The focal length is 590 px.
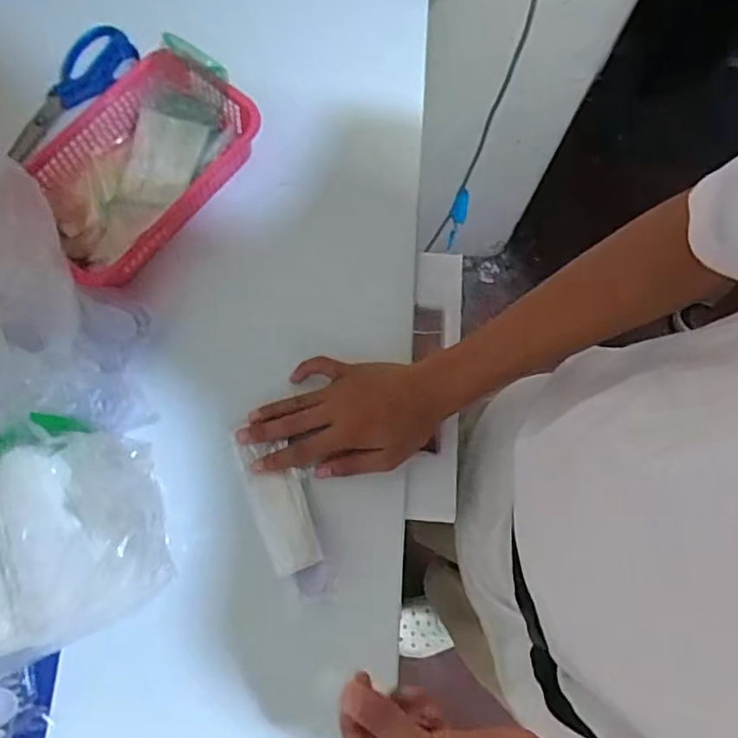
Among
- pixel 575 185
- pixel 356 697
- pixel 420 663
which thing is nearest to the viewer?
pixel 356 697

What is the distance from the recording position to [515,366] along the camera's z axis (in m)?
0.47

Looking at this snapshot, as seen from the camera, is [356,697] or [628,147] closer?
[356,697]

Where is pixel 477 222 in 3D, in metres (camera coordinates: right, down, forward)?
(0.241, -0.326, 1.308)

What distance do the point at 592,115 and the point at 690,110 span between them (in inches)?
9.69

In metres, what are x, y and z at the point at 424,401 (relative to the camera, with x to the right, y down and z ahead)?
(0.046, 0.027, 0.498)

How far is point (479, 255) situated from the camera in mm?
1459

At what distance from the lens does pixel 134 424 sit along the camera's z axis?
1.654 ft

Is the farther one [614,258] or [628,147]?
[628,147]

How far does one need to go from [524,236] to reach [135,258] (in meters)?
1.37

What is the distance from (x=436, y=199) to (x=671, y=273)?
71.6 centimetres

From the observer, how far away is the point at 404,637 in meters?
1.22

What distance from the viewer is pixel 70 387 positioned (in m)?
0.45

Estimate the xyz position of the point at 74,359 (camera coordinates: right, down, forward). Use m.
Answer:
(-0.232, -0.008, 0.465)

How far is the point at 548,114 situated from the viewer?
919 millimetres

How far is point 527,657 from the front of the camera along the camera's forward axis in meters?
0.47

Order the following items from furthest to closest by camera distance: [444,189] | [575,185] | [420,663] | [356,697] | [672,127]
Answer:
[575,185] > [672,127] > [420,663] > [444,189] > [356,697]

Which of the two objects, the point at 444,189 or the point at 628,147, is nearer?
the point at 444,189

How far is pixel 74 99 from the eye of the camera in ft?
1.94

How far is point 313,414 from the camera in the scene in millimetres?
508

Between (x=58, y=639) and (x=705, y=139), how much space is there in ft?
5.62

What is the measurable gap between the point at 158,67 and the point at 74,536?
0.43 meters

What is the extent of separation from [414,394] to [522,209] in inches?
35.87
